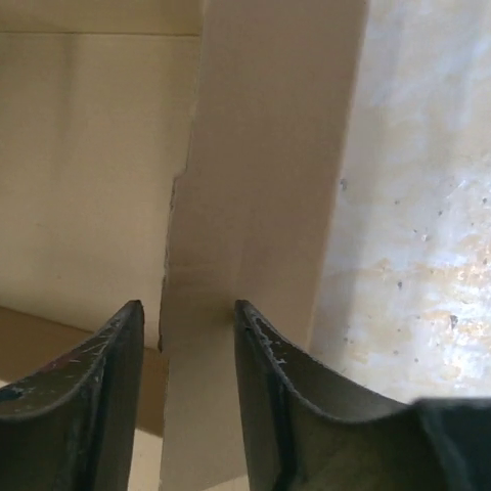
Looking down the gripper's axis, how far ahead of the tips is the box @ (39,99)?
About 0.163 m.

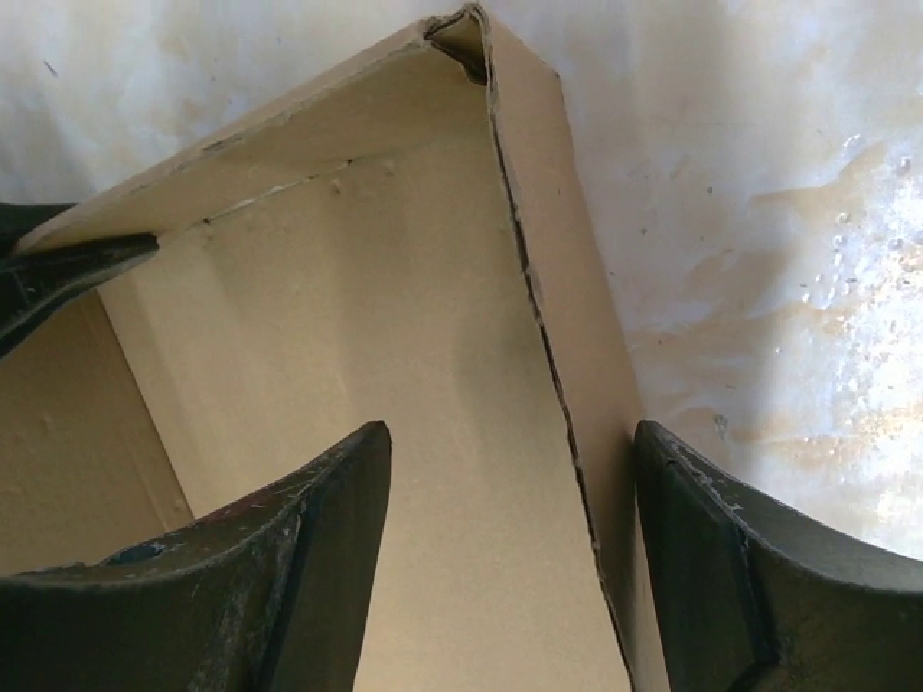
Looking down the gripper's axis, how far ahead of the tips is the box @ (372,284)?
About 0.050 m.

